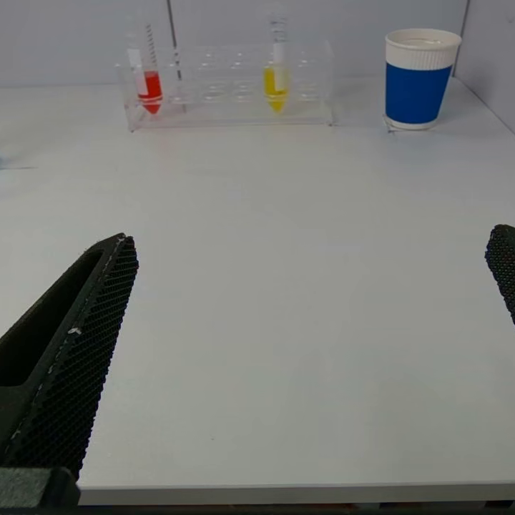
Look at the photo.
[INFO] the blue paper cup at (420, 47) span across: 6.3 cm
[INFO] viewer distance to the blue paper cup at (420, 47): 45.7 cm
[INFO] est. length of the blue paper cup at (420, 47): 11.0 cm
